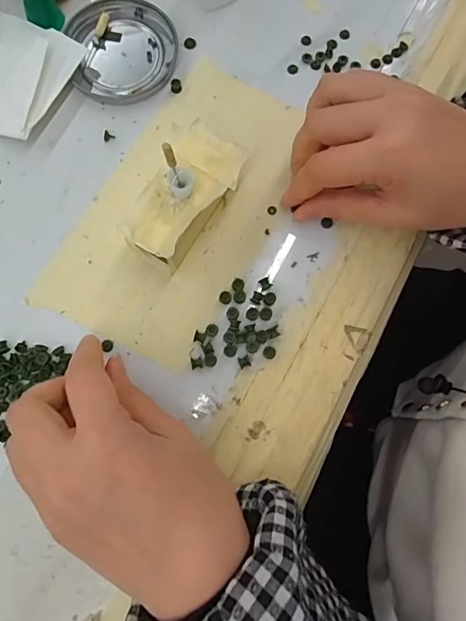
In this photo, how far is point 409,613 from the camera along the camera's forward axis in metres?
0.320

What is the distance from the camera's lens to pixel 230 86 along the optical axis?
300 mm

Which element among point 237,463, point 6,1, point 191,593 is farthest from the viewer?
point 6,1

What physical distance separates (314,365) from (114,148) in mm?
191

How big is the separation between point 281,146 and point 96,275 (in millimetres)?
149

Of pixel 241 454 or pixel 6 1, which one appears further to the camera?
pixel 6 1

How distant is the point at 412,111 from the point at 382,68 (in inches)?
4.53

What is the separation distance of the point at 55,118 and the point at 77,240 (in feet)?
0.288

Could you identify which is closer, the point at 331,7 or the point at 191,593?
the point at 191,593

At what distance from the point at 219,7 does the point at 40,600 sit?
1.287 feet

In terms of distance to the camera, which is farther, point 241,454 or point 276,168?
point 276,168

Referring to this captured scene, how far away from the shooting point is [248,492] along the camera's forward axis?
0.780 ft

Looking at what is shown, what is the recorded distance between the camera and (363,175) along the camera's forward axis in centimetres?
23.0

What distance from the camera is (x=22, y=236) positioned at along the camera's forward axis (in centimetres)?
28.0

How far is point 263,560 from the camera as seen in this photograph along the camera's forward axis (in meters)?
0.186

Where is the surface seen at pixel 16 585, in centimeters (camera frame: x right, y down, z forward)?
(-11.9, 14.9, 25.2)

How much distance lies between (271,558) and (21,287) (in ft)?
0.674

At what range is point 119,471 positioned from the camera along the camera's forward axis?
0.604ft

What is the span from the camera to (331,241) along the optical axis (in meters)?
0.285

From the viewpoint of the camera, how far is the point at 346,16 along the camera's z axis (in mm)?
316

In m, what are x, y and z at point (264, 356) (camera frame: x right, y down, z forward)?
(0.019, 0.027, 0.273)

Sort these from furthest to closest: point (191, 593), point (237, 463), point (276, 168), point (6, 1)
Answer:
point (6, 1)
point (276, 168)
point (237, 463)
point (191, 593)

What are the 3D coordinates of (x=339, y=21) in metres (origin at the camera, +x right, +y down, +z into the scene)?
(0.078, -0.212, 0.316)
